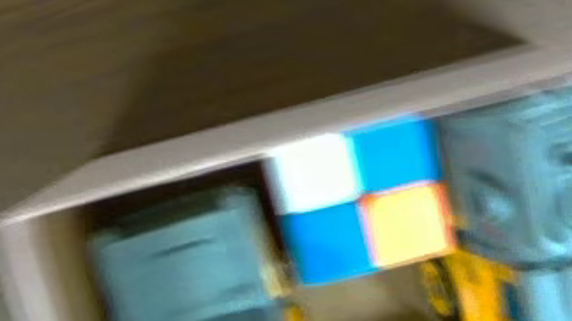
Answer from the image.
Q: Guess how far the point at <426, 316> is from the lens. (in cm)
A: About 24.8 centimeters
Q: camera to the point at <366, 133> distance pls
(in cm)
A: About 18.4 centimeters
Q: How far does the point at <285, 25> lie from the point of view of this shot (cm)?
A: About 22.9 centimeters
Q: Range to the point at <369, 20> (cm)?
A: About 23.2 centimeters
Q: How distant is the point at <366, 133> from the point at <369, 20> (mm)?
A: About 68 millimeters
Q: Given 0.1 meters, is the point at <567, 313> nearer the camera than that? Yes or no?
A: No
